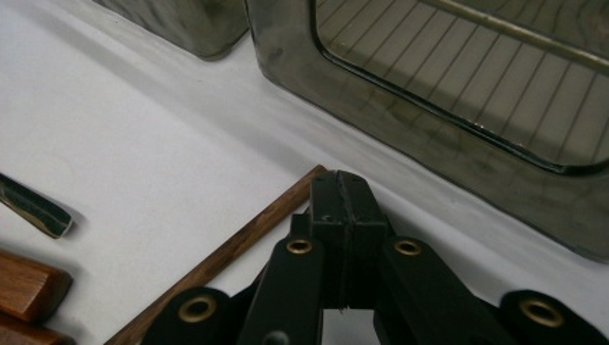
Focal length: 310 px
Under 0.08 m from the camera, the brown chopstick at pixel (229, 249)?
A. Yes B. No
B
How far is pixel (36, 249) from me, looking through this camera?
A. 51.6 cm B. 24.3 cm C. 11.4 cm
C
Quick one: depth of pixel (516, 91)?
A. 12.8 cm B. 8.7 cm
A
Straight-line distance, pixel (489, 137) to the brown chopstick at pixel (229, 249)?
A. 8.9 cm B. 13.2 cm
A
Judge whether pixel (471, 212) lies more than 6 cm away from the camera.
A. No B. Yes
B
